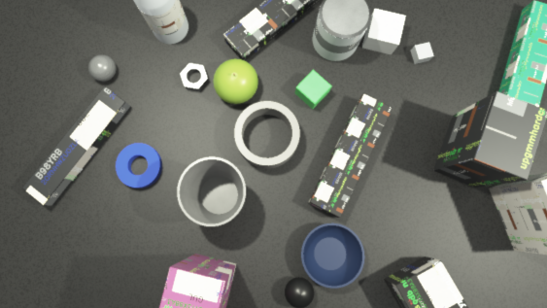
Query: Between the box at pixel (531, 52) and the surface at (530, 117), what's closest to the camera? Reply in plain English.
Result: That would be the surface at (530, 117).
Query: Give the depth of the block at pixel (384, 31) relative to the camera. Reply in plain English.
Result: It's 0.746 metres away.
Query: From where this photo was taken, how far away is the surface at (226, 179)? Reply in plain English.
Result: 0.756 metres, roughly.
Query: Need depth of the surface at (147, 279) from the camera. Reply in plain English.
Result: Around 0.739 metres.
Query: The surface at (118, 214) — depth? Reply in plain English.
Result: Looks like 0.751 metres.
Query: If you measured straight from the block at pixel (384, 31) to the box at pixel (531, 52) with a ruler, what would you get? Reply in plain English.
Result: About 0.227 metres apart.
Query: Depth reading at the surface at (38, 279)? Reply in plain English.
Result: 0.736 metres from the camera.
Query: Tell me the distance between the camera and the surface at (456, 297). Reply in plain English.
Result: It's roughly 0.677 metres from the lens.
